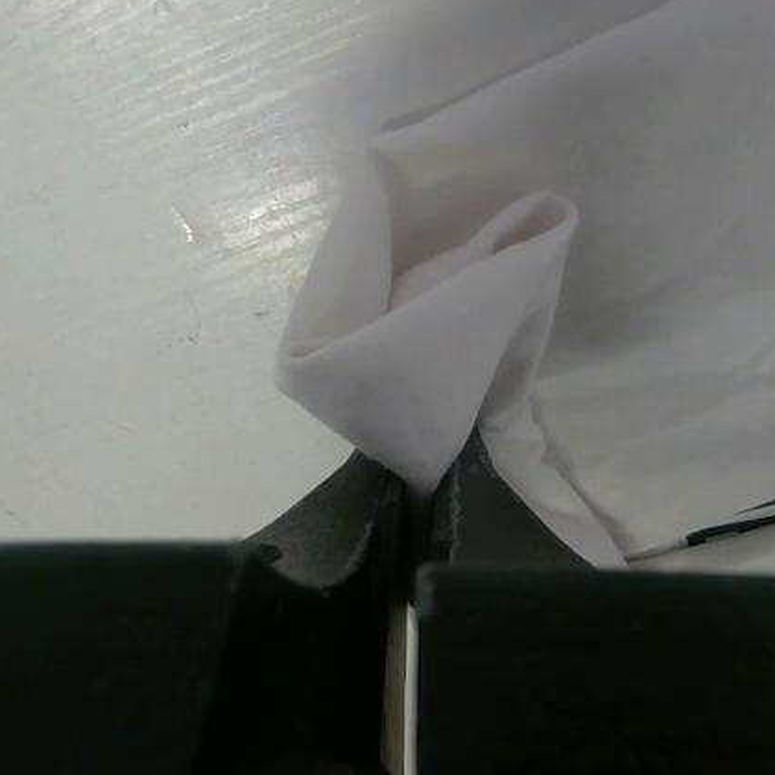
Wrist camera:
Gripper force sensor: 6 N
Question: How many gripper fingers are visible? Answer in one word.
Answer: Two

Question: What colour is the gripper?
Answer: The gripper is black.

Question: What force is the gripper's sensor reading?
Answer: The gripper's force sensor reads 6 N.

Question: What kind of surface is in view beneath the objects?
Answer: A shiny white tabletop

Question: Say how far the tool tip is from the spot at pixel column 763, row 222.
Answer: Approximately 74 millimeters.

